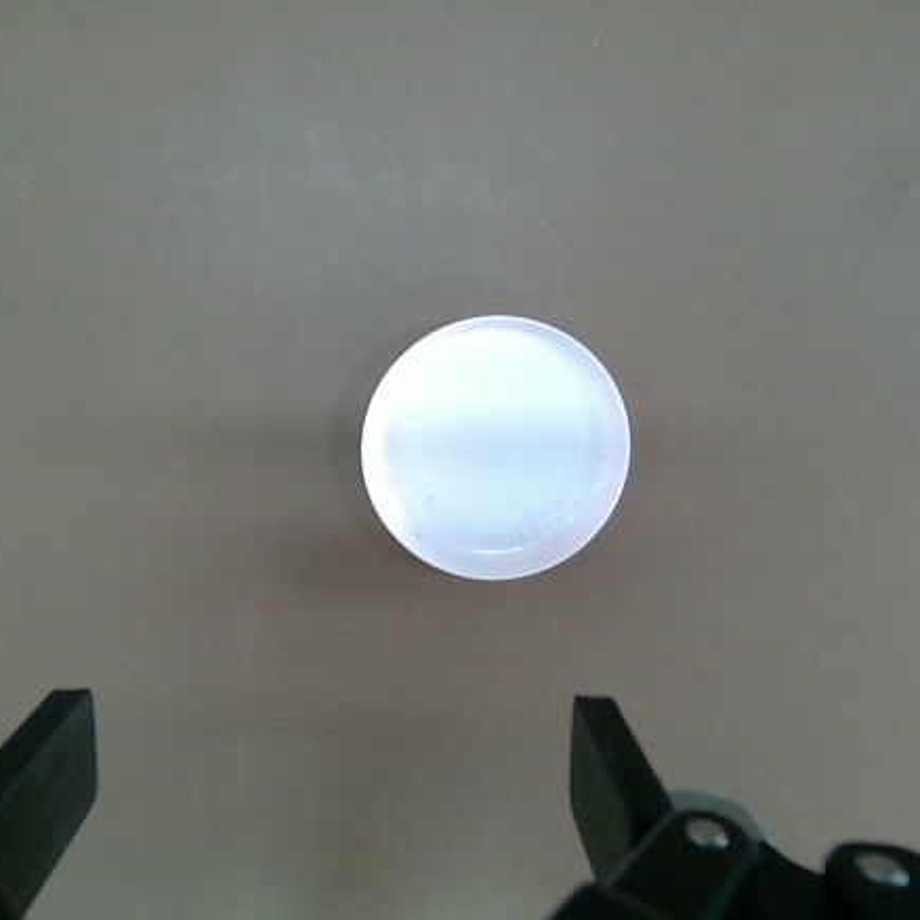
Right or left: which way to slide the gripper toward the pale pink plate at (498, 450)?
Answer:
right
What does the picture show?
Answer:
It shows a view from a gripper's camera of a single pale, circular object lying on a bare grey-brown surface.
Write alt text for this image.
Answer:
A round white object on a plain grey-brown surface, with black gripper fingers at the bottom edge.
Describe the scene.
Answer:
A round, whitish, shiny object that looks like a lid or shallow dish sits on a plain grey-brown surface. The black fingers of a gripper reach in from the bottom left and bottom right. Nothing else is on the visible part of the surface.
